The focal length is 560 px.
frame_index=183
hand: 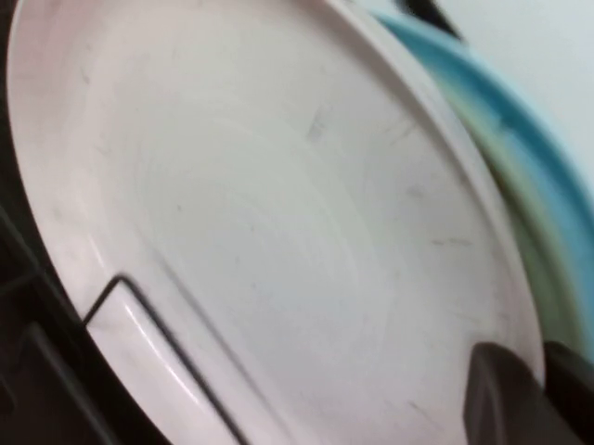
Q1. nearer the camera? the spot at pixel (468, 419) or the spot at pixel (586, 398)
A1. spot at pixel (586, 398)

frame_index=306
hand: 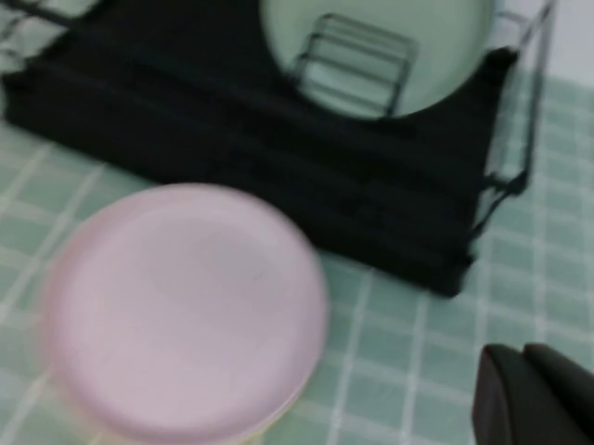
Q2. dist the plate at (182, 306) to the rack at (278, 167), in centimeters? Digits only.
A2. 15.5

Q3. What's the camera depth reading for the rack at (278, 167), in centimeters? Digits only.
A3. 49.1

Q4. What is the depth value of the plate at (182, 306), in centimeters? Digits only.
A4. 40.6

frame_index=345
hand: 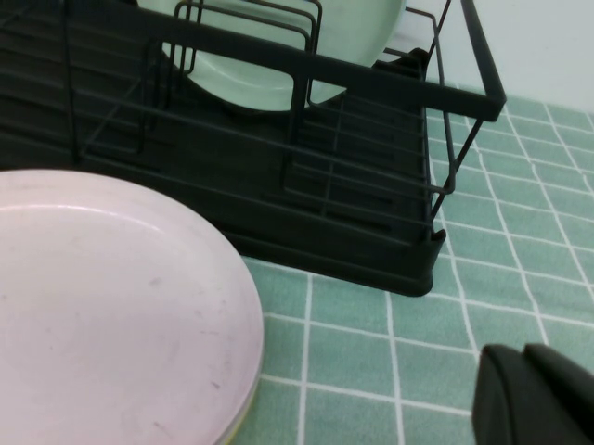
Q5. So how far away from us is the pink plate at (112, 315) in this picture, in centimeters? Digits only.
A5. 27.9

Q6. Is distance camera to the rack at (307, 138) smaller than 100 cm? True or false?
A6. true

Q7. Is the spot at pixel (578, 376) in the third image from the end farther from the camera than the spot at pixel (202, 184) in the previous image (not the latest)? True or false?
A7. false

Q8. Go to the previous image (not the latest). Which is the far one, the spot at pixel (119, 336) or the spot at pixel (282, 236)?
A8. spot at pixel (282, 236)

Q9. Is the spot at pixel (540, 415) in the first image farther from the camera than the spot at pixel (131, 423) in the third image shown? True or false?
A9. false

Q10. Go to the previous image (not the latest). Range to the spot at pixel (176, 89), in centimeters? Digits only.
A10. 52.3

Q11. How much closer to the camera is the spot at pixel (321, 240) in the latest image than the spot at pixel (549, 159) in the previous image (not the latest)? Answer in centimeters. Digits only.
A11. 23.3

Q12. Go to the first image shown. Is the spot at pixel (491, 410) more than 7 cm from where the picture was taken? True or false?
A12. true

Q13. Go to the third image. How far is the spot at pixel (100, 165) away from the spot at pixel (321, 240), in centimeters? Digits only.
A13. 14.5

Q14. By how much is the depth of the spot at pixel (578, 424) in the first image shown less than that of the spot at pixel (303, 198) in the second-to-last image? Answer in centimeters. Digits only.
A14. 38.2

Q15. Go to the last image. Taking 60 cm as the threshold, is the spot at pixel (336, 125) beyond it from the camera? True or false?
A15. false

